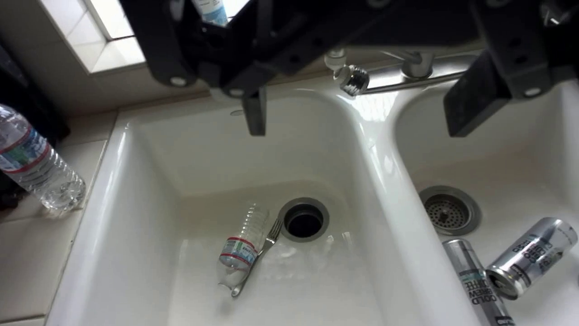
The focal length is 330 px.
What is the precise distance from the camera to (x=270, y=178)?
58.1 cm

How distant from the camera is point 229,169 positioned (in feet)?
1.846

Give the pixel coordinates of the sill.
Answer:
(120,54)

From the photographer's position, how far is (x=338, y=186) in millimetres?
543

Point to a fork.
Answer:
[266,246]

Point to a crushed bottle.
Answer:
[240, 251]
